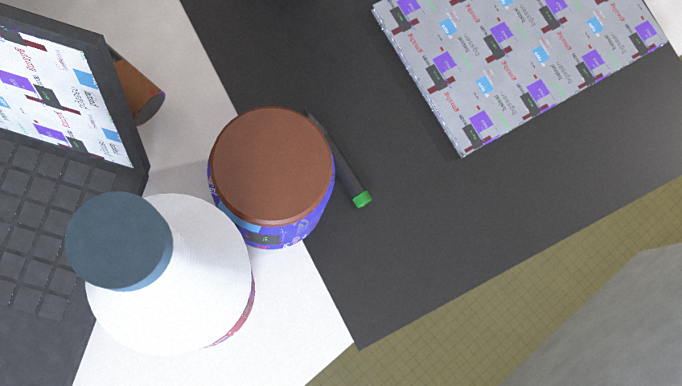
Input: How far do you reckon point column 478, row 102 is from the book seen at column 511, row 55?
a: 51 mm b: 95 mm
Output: a
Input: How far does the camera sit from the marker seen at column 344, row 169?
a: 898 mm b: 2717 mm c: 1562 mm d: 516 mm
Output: d
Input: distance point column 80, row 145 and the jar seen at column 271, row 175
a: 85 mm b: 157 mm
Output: b
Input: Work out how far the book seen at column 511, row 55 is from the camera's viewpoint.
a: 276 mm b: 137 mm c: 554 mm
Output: c
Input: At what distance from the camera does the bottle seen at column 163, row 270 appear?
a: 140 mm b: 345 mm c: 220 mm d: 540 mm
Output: c
